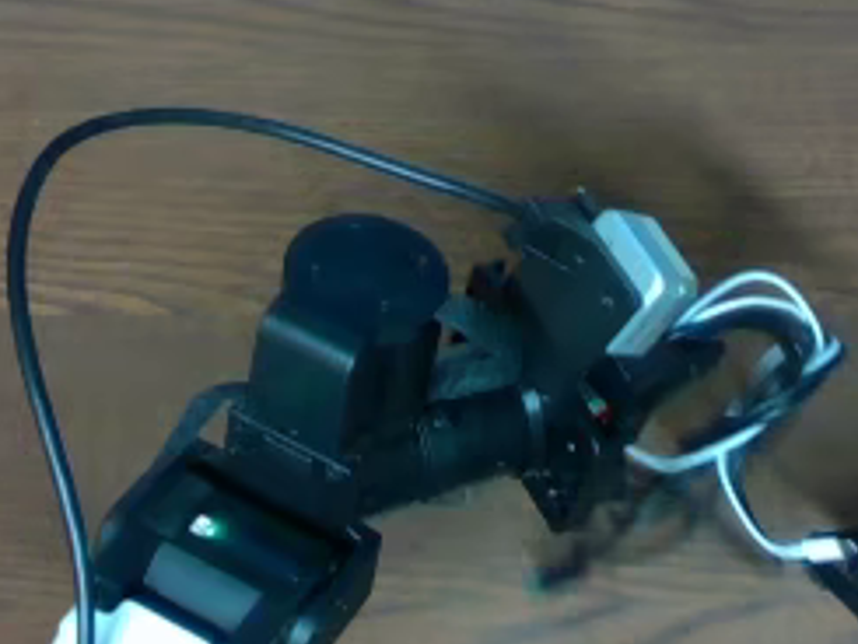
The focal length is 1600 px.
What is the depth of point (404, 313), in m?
0.524
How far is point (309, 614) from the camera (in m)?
0.537
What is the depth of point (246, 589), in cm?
52.6
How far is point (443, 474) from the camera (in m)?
0.602
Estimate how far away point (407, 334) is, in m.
0.527
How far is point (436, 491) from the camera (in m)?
0.608
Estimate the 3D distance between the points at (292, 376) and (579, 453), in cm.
13.6
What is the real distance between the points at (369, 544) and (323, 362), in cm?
8.0
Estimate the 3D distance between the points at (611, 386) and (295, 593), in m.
0.156
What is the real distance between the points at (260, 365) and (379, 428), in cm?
5.3
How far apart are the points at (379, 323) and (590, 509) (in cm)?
15.6
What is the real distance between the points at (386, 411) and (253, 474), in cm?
5.5
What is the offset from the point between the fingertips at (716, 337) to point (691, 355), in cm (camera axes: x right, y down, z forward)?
-1.3, 0.8, -2.6
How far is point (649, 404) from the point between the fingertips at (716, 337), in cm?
4.3
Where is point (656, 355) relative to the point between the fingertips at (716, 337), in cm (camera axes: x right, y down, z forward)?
-3.0, 0.9, -4.9
